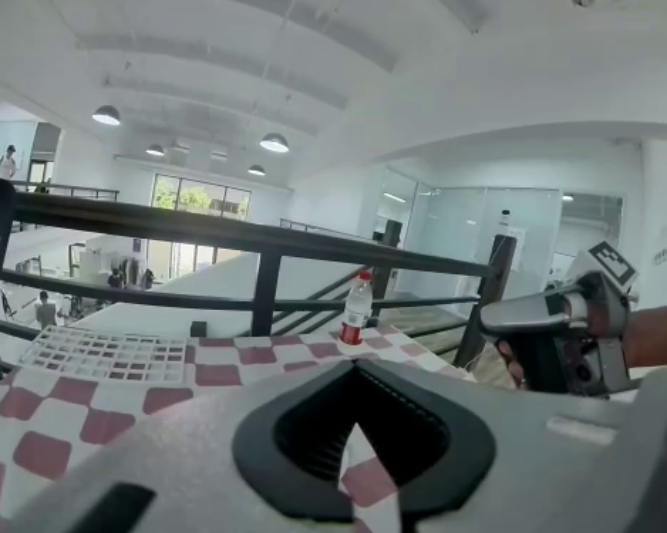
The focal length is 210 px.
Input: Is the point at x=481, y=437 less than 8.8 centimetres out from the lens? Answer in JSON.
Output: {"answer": true}
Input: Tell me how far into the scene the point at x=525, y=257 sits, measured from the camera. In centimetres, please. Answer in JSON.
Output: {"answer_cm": 261.2}
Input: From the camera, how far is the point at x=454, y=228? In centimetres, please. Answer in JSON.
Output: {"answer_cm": 377.7}
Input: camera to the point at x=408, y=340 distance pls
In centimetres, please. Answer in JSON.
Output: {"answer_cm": 69.1}
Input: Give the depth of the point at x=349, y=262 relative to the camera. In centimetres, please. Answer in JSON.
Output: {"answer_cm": 71.9}
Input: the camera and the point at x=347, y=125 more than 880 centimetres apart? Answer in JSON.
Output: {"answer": false}
